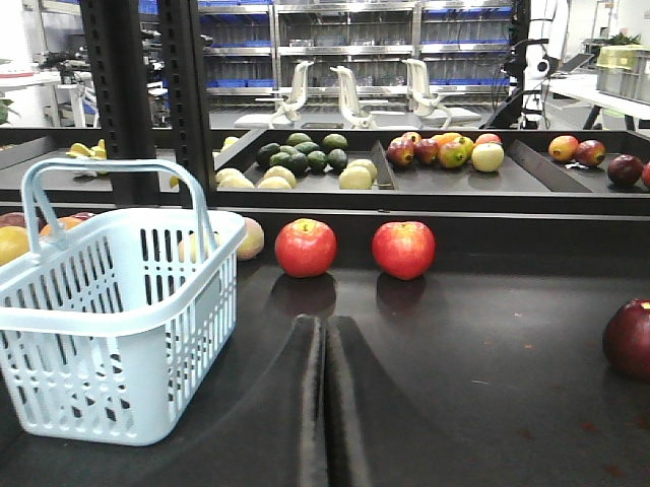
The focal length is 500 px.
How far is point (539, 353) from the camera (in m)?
0.602
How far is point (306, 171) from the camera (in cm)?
141.0
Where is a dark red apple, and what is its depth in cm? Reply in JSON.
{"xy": [626, 167], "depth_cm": 120.1}
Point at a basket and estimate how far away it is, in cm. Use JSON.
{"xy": [118, 319], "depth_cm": 39.0}
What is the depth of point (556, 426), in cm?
48.8
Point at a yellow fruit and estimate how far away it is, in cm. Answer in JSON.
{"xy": [16, 240], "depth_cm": 79.2}
